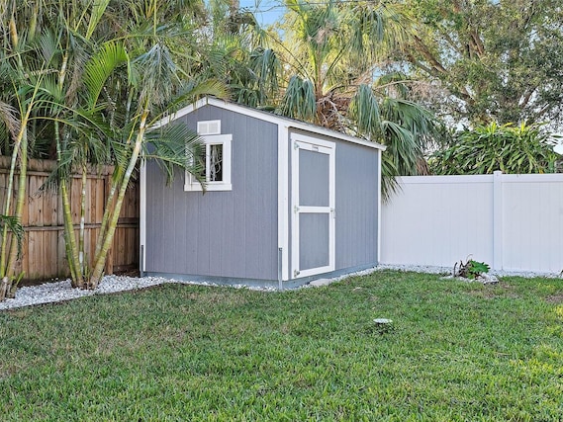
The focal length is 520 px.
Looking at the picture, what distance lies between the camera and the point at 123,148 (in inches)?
220

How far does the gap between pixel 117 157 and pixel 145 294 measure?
148cm

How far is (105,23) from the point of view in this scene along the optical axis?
19.3ft

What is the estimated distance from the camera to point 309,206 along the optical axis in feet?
21.1

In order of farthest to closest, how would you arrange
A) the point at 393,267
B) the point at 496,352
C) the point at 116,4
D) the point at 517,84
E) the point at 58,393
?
1. the point at 517,84
2. the point at 393,267
3. the point at 116,4
4. the point at 496,352
5. the point at 58,393

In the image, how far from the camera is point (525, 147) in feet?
28.9

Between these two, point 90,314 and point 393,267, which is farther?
point 393,267

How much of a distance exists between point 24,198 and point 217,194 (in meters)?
2.12

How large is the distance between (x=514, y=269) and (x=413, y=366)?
5.16m

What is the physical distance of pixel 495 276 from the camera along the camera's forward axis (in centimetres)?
679

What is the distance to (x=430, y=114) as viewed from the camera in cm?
955

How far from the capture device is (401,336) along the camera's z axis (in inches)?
149

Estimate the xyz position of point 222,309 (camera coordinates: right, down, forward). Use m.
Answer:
(-0.54, 0.90, 4.74)

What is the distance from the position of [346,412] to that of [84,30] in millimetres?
4908

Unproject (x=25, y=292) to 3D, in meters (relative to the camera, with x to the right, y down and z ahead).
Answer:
(-2.71, 0.86, 5.51)

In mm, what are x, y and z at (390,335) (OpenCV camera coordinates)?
(790, 905, 3808)

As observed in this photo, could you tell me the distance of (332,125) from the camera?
9585 millimetres

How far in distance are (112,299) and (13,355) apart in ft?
6.01

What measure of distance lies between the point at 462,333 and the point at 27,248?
463cm

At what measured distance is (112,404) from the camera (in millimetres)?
2541

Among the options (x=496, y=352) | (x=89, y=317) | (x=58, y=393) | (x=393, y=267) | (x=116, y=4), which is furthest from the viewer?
(x=393, y=267)

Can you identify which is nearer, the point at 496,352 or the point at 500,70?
the point at 496,352

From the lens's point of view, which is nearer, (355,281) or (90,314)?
(90,314)
